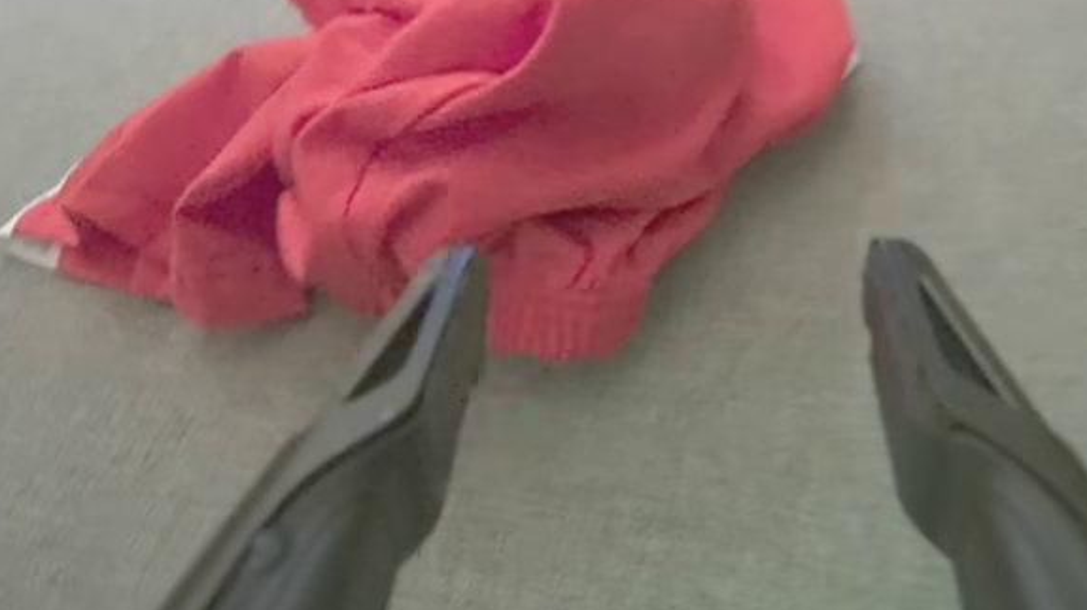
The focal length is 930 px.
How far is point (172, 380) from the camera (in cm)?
24.3
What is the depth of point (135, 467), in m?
0.227
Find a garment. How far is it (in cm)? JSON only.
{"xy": [554, 63], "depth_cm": 18.9}
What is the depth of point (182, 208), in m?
0.228
